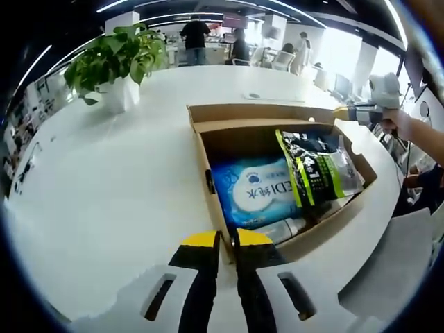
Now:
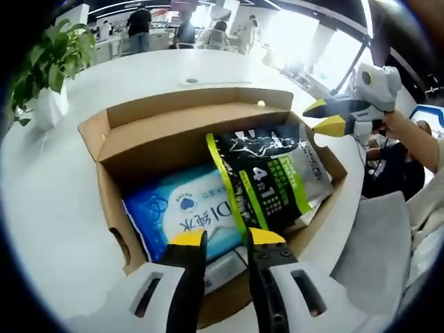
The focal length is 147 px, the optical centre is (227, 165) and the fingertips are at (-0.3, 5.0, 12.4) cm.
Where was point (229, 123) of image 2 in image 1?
[289, 126]
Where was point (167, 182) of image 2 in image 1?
[239, 163]
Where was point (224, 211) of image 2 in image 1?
[280, 189]
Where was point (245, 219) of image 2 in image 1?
[298, 189]
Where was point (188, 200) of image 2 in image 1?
[255, 177]
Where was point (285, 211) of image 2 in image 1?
[325, 192]
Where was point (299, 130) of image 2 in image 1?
[338, 139]
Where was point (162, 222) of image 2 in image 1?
[232, 189]
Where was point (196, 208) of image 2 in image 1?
[260, 183]
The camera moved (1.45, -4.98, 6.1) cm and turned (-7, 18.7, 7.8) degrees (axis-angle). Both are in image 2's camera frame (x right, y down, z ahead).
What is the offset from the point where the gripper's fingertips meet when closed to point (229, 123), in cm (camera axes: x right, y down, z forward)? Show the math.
In image 1: (289, 126)
Lens distortion: too large to triangulate
Depth ≈ 17.0 cm
Right of the camera = (x − centre x) × depth / focal length = (229 − 227) × 17.0 / 147 = 0.2 cm
Down from the camera = (y − centre y) × depth / focal length = (123 − 165) × 17.0 / 147 = -4.9 cm
From the fingertips = (right, down, depth) − fingertips = (0.2, -4.9, 17.0) − (-0.3, 5.0, 12.4) = (0.5, -9.9, 4.6) cm
Between the fingers? no
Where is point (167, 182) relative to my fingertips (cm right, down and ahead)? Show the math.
In image 1: (239, 163)
Lens distortion: small
Corrected for the turn = (239, 163) rotated by (7, -18.7, -7.8) degrees = (189, 146)
Parallax in y = 146 − 182 = -36 px
Pixels from centre = 146 − 165 = -19 px
Depth = (focal length × move down − pixels from centre × move ahead) / parallax = (147 × (-4.98) − (-19) × 6.1) / (-36) = (-732.06 − (-115.9)) / (-36) = -616.16 / (-36) = 17.1 cm
Right of the camera ≈ -7.4 cm
Down from the camera ≈ 2.1 cm
From the fingertips = (right, down, depth) − fingertips = (-7.4, 2.1, 17.1) − (-0.3, 5.0, 12.4) = (-7.1, -2.9, 4.7) cm
Between the fingers? no
